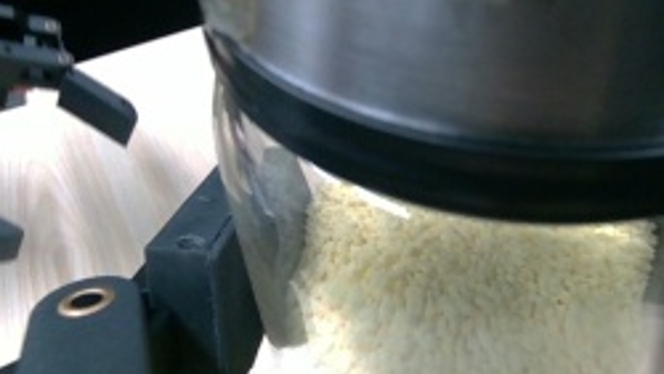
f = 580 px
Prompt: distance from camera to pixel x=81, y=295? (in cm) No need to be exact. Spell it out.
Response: seven centimetres

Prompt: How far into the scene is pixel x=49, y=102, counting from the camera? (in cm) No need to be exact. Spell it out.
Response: forty-three centimetres

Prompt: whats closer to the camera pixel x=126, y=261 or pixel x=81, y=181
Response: pixel x=126, y=261

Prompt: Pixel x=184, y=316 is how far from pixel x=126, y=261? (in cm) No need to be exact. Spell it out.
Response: twenty-five centimetres

